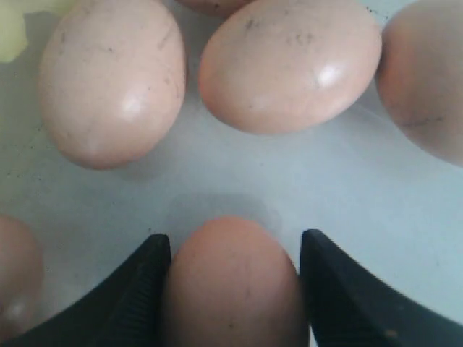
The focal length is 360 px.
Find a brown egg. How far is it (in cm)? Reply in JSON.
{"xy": [286, 64], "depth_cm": 9.5}
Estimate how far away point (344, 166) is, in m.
0.137
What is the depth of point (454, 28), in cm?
9.9
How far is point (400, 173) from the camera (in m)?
0.137
